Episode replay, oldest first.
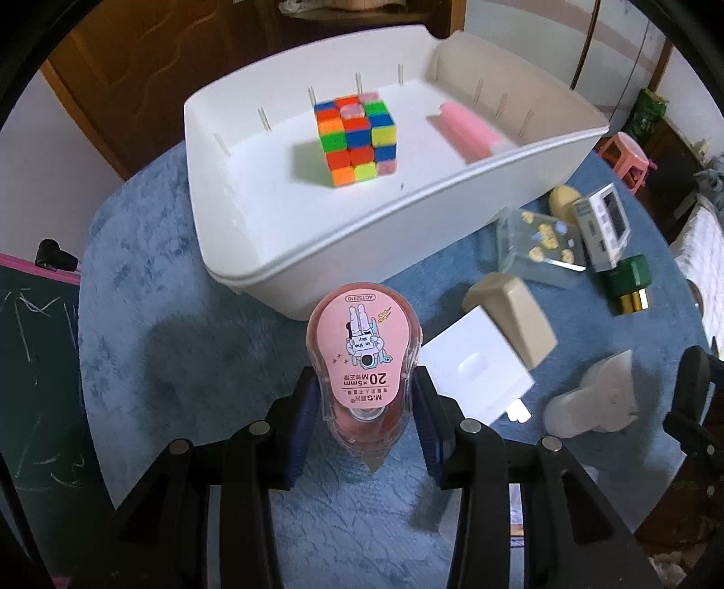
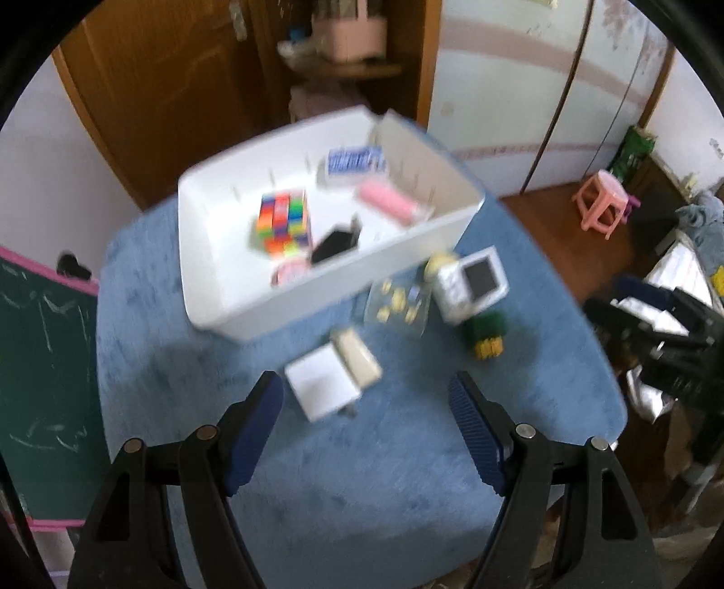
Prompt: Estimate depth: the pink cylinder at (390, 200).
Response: It's 33.7 cm away.

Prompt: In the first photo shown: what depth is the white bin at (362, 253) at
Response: It's roughly 13.5 cm from the lens.

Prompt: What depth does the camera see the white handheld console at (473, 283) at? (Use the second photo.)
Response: It's roughly 27.1 cm from the lens.

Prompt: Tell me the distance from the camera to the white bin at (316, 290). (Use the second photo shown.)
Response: About 25.7 cm.

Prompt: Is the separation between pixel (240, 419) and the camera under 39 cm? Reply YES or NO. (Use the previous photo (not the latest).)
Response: YES.

